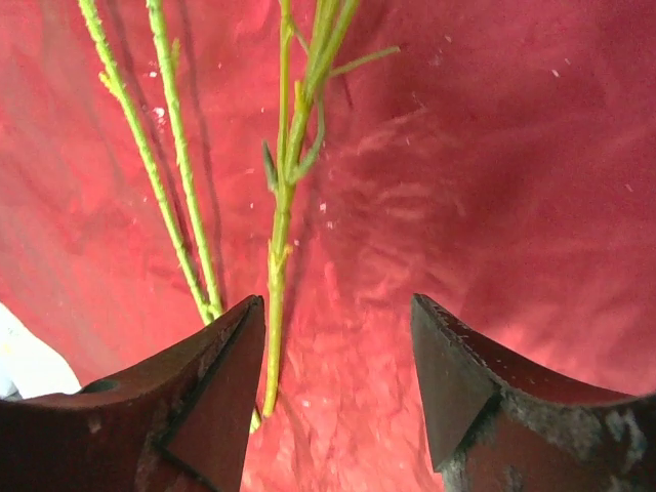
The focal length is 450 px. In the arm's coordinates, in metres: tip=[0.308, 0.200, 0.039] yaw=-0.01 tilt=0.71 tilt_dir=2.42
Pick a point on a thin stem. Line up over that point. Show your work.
Thin stem: at (110, 76)
Spot straight below the gripper: (381, 270)
Gap right in the picture ≈ -0.137 m
Gap up in the picture ≈ 0.069 m
Picture right, in the arm's axes = (cos(yaw), sin(yaw)) = (cos(-0.01), sin(-0.01)) = (1.000, -0.010)
Picture up, in the arm's axes = (-sin(yaw), cos(yaw)) = (0.010, 1.000)
Move = gap right · picture right + gap up · picture up = -0.137 · (1.000, -0.010) + 0.069 · (0.010, 1.000) = (-0.136, 0.070) m
Target = tip + move = (0.308, 0.200) + (-0.136, 0.070) = (0.172, 0.270) m
Distance to move = √((-0.136)² + 0.070²) = 0.153 m
Lined up before moving (within 0.02 m)? 0.153 ≥ 0.02, so no
